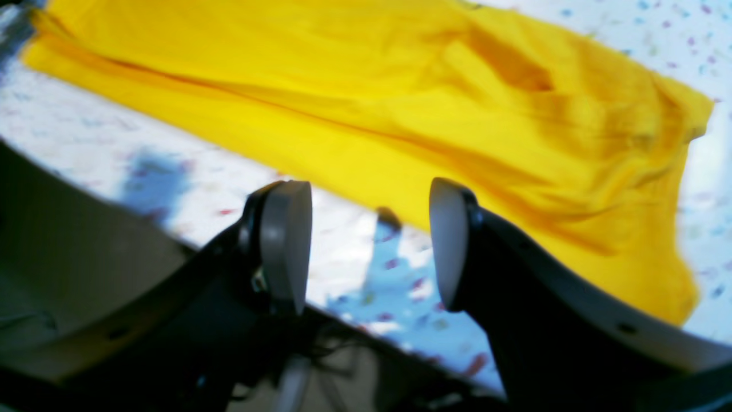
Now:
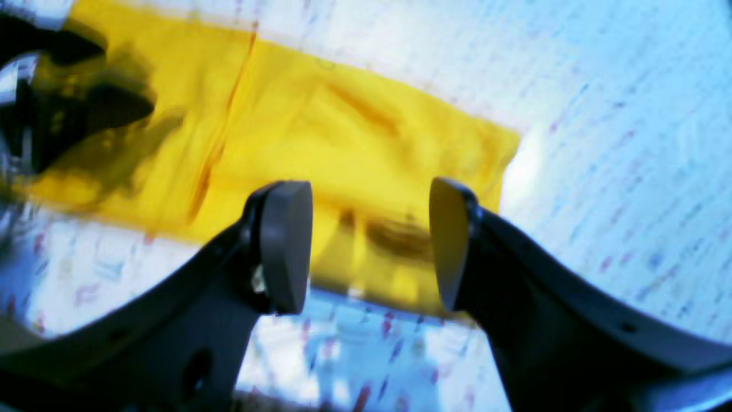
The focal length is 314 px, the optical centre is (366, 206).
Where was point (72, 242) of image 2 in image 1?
[212, 171]
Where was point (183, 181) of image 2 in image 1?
[310, 124]
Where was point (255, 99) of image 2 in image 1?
[388, 44]
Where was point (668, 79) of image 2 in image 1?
out of view
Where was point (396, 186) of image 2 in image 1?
[541, 149]
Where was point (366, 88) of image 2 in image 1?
[517, 32]
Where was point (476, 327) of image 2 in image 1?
hidden
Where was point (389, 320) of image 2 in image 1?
hidden
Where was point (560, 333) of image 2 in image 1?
on the gripper
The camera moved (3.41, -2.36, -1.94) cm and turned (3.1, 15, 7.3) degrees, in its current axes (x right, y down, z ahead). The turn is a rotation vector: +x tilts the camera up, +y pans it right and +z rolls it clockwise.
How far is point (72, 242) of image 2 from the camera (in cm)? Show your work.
In image 1: (212, 171)
Lens distortion: small
Corrected for the turn = (212, 171) rotated by (-3.1, -15, -7.3) degrees = (90, 213)
Disparity in y = 213 - 242 = -29 px
Pixels from centre = 213 - 206 = 7 px
Depth = (focal length · move down - pixels from centre · move ahead) / disparity = (314 · (-2.36) - 7 · (-1.94)) / (-29) = (-741.04 - (-13.58)) / (-29) = -727.46 / (-29) = 25.1 cm
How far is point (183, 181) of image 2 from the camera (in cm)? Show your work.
In image 1: (310, 124)
Lens distortion: small
Corrected for the turn = (310, 124) rotated by (-3.1, -15, -7.3) degrees = (210, 149)
Disparity in y = 149 - 181 = -32 px
Pixels from centre = 149 - 206 = -57 px
Depth = (focal length · move down - pixels from centre · move ahead) / disparity = (314 · (-2.36) - (-57) · (-1.94)) / (-32) = (-741.04 - 110.58) / (-32) = -851.62 / (-32) = 26.6 cm
